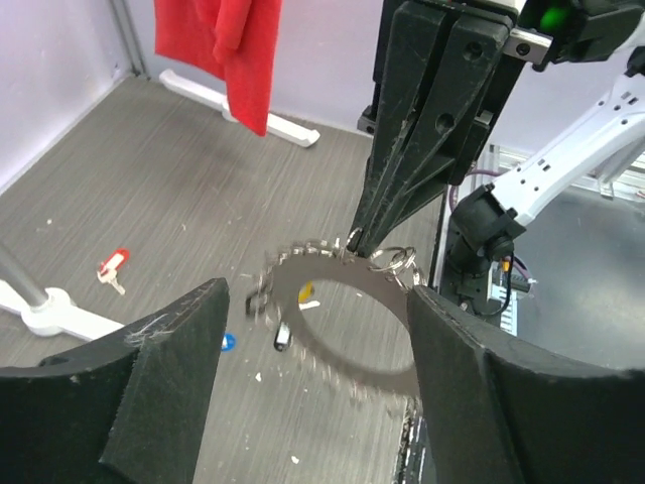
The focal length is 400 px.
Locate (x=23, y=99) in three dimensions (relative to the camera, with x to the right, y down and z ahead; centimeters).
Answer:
(-50.3, -24.3, 65.7)

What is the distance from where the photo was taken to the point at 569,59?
0.264 metres

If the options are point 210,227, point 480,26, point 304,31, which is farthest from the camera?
point 304,31

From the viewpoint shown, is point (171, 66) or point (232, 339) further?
point (171, 66)

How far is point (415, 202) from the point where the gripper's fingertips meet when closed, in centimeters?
11.1

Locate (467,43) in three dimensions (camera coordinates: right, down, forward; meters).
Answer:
(0.063, -0.087, 0.170)

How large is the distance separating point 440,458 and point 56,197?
29.15 inches

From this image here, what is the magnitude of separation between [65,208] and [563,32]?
69.2cm

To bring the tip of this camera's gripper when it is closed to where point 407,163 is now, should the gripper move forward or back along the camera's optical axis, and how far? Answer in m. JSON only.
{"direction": "forward", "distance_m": 0.048}

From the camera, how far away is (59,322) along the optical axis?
50.1cm

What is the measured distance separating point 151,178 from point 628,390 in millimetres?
735

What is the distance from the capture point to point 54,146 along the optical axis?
0.711 m

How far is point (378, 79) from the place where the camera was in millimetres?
216

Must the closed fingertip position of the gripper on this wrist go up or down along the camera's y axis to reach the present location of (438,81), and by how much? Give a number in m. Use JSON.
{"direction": "up", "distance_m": 0.092}

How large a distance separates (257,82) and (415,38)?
1.292 feet

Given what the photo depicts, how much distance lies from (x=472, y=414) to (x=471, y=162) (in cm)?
19.2

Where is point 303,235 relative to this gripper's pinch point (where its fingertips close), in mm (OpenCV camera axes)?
(-28, -30, 491)

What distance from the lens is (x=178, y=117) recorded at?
0.782 meters

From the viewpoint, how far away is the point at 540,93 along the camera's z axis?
0.696 meters

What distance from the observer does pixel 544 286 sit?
2.028ft

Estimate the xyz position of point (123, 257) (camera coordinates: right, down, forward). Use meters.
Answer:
(-0.298, 0.021, 0.587)

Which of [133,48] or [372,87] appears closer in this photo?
[372,87]

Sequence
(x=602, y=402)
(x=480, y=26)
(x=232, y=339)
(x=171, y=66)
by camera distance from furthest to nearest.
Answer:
(x=171, y=66) > (x=480, y=26) > (x=232, y=339) > (x=602, y=402)

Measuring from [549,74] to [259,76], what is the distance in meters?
0.499

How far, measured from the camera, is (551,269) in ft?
2.096

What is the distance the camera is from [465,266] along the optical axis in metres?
0.591

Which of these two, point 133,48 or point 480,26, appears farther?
point 133,48
